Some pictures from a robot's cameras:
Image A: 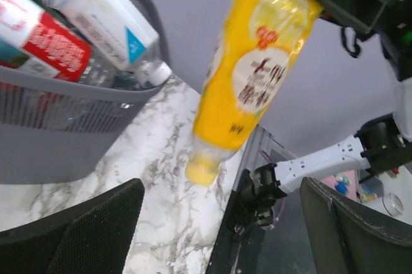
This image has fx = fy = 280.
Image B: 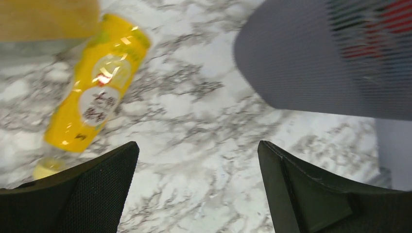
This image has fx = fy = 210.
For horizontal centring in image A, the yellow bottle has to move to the left.
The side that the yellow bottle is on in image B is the left.
